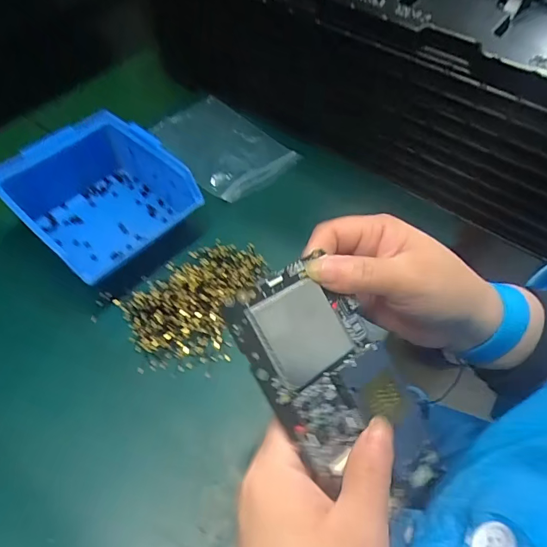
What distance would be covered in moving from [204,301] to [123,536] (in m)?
0.170

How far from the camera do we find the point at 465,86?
12.81 inches

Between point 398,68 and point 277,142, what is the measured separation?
15.0 cm

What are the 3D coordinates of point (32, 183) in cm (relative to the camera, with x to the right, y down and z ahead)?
(-21.8, -8.1, 38.9)

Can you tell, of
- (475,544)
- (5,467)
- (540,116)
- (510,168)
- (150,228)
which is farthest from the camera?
(150,228)

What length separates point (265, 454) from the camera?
0.569 feet

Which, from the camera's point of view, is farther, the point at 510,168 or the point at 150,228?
the point at 150,228

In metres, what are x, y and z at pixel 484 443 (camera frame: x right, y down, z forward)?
(0.115, 0.093, 0.227)

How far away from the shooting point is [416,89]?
1.161 feet

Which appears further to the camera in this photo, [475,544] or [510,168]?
[510,168]

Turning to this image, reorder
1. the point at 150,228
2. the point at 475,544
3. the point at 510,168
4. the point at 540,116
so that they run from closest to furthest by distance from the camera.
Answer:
the point at 475,544, the point at 540,116, the point at 510,168, the point at 150,228

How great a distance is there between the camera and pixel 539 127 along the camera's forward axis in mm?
314

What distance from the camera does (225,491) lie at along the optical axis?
0.275 meters

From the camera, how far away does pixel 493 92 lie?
1.040ft

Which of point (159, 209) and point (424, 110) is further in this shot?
point (159, 209)

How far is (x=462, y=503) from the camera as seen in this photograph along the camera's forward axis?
0.211m

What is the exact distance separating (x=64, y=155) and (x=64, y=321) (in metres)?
0.160

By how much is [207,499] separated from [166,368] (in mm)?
98

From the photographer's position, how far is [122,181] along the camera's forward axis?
17.05 inches

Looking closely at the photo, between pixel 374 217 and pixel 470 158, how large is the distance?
0.633 feet

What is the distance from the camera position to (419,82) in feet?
1.144

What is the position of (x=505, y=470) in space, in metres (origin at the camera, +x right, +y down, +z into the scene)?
(0.113, 0.095, 0.201)

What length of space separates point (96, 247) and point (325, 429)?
28.5 centimetres
